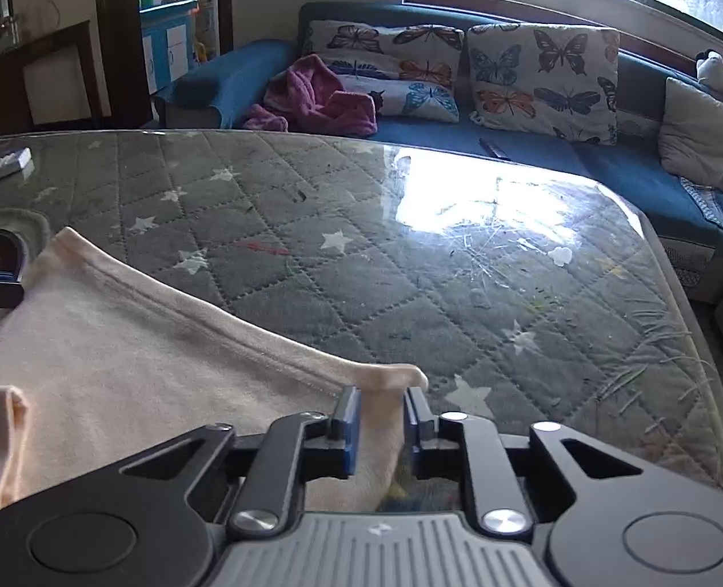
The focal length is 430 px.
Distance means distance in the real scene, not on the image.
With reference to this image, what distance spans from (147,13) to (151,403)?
9.495ft

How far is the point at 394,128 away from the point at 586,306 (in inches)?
45.94

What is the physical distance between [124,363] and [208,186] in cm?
19.3

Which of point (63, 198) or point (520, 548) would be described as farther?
point (63, 198)

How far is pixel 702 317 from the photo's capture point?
1.107 meters

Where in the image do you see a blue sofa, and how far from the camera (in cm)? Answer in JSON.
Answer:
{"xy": [636, 162], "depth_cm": 125.8}

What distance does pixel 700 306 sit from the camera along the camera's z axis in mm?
1140

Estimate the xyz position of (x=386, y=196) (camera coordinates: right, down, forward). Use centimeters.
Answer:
(2.0, -7.7, 33.3)

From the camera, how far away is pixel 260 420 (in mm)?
168

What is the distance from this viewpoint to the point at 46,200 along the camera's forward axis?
0.336 meters

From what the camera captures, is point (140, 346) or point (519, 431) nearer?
point (519, 431)

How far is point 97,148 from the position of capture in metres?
0.420

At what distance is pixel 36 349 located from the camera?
0.200m

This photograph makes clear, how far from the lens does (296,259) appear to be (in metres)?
0.271

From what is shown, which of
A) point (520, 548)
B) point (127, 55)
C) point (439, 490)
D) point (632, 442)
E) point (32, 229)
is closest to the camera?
point (520, 548)

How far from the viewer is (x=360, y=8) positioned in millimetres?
1404

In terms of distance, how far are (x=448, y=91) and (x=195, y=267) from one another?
1.415 meters

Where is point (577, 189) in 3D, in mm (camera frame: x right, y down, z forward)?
(207, -101, 362)
